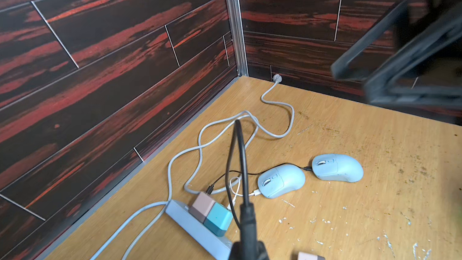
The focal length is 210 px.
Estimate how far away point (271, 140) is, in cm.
56.3
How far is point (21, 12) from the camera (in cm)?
32.5
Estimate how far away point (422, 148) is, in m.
0.481
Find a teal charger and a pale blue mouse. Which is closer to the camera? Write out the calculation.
Teal charger: pixel (219, 217), depth ≈ 37.0 cm
Pale blue mouse: pixel (333, 166), depth ≈ 44.4 cm
Comparison: 37.0 < 44.4
Closer: teal charger
